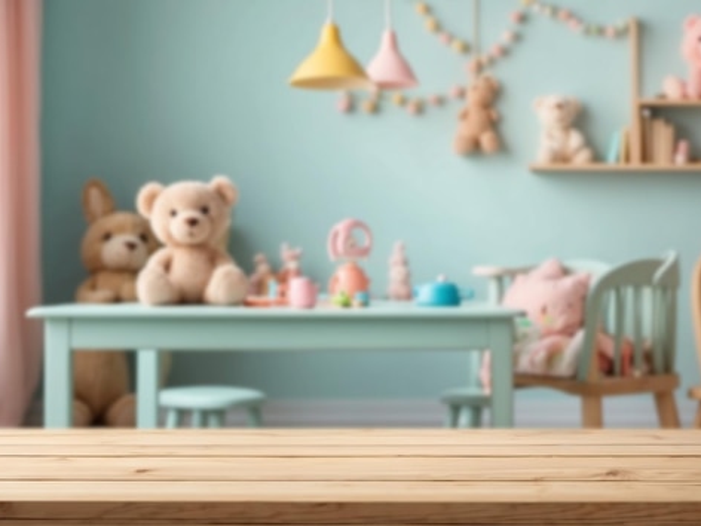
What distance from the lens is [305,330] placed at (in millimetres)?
2567

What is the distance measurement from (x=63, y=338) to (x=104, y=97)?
2386 mm

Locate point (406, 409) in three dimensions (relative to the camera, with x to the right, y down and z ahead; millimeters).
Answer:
(218, 573, 4794)

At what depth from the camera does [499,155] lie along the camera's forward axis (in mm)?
4789

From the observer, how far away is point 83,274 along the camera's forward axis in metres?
4.77

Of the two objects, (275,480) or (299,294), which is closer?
(275,480)

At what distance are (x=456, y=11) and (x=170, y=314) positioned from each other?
8.60 feet

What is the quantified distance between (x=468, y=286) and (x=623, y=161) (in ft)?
2.47

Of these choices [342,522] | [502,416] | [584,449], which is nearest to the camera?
[342,522]

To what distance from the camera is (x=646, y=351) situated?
368cm

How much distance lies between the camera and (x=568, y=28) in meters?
4.77

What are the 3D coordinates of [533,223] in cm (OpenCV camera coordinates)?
(71, -15, 478)

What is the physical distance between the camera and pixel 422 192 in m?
4.80

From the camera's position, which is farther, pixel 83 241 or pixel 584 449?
pixel 83 241

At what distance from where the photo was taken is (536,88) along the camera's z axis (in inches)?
188

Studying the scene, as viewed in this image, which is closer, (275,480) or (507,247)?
(275,480)

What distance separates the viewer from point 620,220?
478 cm

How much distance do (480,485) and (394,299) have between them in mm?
2410

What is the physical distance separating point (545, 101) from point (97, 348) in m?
2.57

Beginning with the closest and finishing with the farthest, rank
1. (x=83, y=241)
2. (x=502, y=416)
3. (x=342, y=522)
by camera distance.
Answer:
(x=342, y=522) → (x=502, y=416) → (x=83, y=241)

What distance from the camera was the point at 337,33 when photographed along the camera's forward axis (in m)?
3.69

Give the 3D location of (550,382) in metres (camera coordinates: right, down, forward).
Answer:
(0.57, 0.34, 3.50)

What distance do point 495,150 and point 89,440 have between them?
10.6 feet
